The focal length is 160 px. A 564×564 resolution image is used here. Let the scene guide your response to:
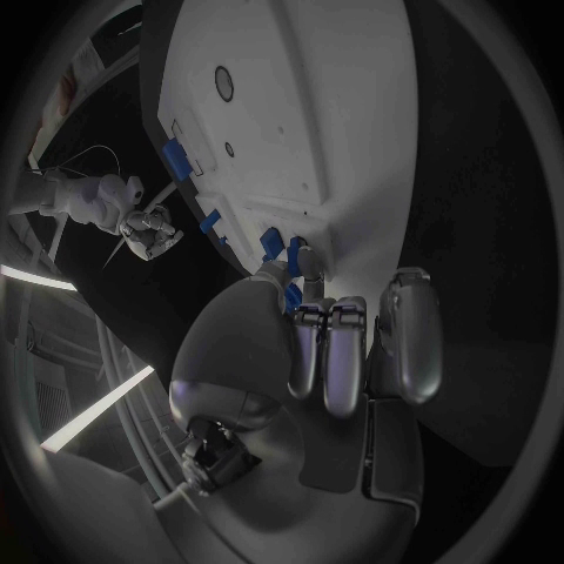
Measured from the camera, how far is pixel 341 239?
0.361 feet

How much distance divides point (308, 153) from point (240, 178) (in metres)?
0.088

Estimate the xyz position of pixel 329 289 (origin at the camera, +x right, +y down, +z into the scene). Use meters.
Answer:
(0.049, 0.005, 0.170)

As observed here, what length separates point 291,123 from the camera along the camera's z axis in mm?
66

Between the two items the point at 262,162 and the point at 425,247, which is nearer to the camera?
the point at 425,247

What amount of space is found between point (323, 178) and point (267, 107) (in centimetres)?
4.6

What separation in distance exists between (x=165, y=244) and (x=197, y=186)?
0.517ft

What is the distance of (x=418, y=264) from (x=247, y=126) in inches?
5.14

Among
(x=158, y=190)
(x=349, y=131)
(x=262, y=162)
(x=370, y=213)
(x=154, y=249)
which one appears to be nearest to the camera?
(x=349, y=131)

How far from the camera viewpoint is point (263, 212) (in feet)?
0.492

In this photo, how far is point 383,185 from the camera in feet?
0.208

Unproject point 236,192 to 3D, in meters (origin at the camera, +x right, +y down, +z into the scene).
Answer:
(-0.060, -0.092, 0.182)

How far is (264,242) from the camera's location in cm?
15.1

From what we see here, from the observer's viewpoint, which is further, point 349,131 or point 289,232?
point 289,232

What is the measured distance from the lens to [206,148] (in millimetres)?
153

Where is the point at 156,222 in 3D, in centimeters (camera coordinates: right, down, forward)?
(-29.7, -11.4, 29.1)

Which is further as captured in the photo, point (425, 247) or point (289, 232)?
point (289, 232)

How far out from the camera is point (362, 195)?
0.076m

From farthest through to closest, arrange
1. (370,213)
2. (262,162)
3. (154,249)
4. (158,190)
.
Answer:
1. (158,190)
2. (154,249)
3. (262,162)
4. (370,213)

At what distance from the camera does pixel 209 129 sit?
130 millimetres

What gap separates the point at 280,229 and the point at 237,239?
0.455ft

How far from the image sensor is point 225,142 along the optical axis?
116 millimetres

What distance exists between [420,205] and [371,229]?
0.104ft
